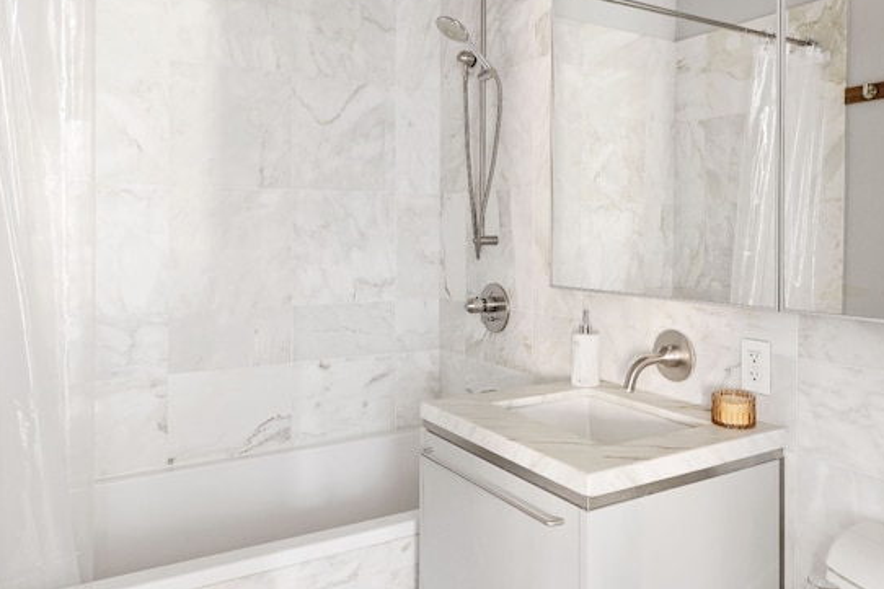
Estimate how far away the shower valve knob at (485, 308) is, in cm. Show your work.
Edge pixels: (469, 297), (505, 329)
True size ~ 16.5 cm
Size in the image = sqrt((505 - 469)**2 + (329 - 297)**2) = 48 px
Focal length ~ 700 px
Depth = focal length * true size / size in the image = 700 * 16.5 / 48 = 240.6 cm
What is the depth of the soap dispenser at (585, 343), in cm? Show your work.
Edge pixels: (585, 309), (585, 388)
True size ~ 21.4 cm
Size in the image = 388 - 309 = 79 px
Depth = focal length * true size / size in the image = 700 * 21.4 / 79 = 189.6 cm
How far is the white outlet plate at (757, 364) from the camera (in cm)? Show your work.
Edge pixels: (756, 340), (756, 394)
True size ~ 12.0 cm
Size in the image = 394 - 340 = 54 px
Depth = focal length * true size / size in the image = 700 * 12.0 / 54 = 155.6 cm
